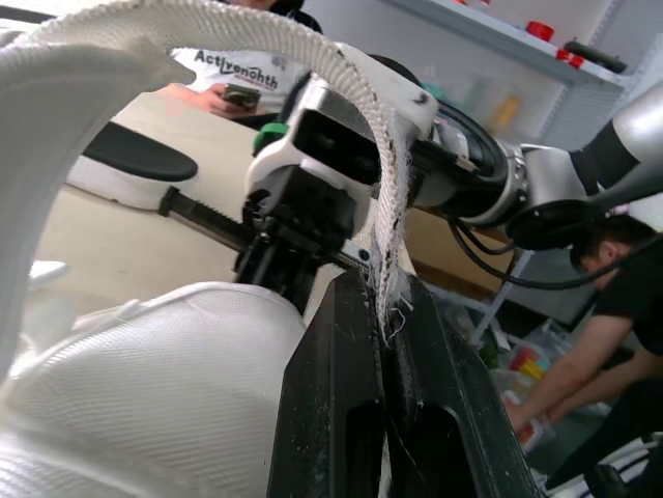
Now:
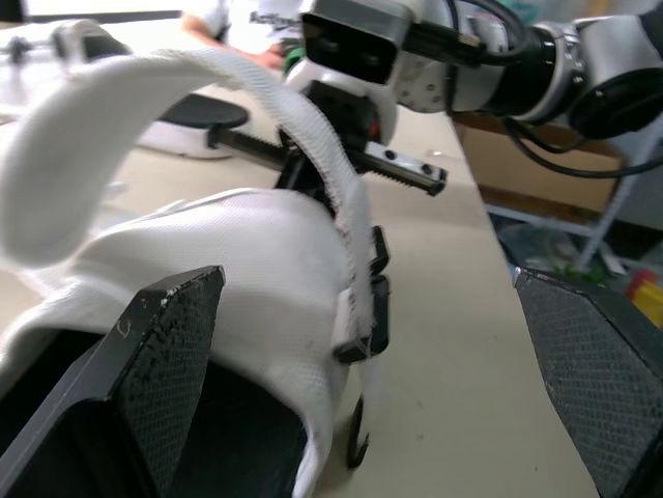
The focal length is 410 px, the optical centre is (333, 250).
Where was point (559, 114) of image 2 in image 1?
[501, 224]
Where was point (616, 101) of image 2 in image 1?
[549, 222]
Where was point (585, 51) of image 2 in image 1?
[528, 173]
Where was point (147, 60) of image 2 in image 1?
moved
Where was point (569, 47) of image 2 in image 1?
[517, 168]
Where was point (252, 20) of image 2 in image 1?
[198, 58]
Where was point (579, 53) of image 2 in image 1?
[524, 175]
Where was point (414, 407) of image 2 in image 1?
out of view
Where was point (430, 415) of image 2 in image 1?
out of view
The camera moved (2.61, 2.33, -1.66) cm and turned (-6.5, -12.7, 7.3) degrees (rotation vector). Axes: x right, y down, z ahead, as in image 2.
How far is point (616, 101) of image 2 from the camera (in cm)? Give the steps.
Same point in image 1: (549, 222)
Lens distortion: small
Without the rotation = (549, 222) rotated by (6.5, 12.7, -7.3) degrees = (679, 127)
Shift in x = 679 − 616 = 63 px
Pixels from centre = 679 − 333 = 346 px
Depth = (focal length × move right − pixels from centre × move ahead) / shift = (410 × 2.61 − 346 × (-1.66)) / 63 = (1070.1 − (-574.36)) / 63 = 1644.46 / 63 = 26.1 cm
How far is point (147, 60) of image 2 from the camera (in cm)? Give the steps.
Same point in image 1: it moved, so can't triangulate
Depth by eye ≈ 8.5 cm
